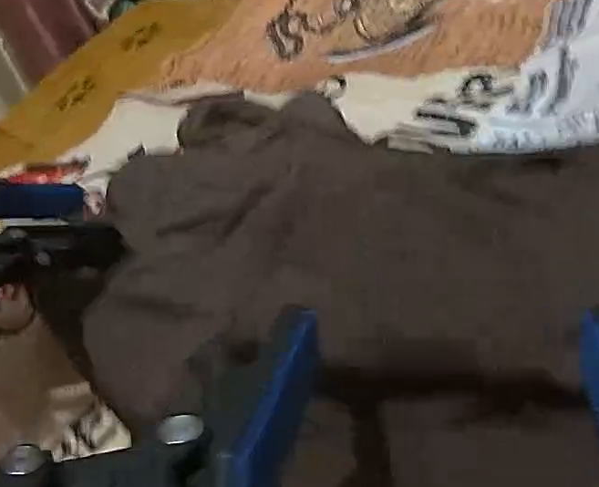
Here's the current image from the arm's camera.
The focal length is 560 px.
Q1. Say how far the surface at x=527, y=384 is from the point near x=388, y=245. In cm, please.
A1. 5.3

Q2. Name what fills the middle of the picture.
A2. A rumpled dark brown cloth, likely a garment.

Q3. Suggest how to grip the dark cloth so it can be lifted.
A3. Pinch a raised fold, then lift gently.

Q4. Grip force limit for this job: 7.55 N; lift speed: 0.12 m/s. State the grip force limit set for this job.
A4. 7.55 N

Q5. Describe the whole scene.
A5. A rumpled dark brown cloth lies across a patterned fabric surface with orange, mustard, cream and white areas and dark lettering-like marks. Blue and black gripper parts show along the bottom and left edges. The picture is somewhat blurry.

Q6. Distance of the point near x=388, y=245 from the lens? In cm, please.
A6. 15.3

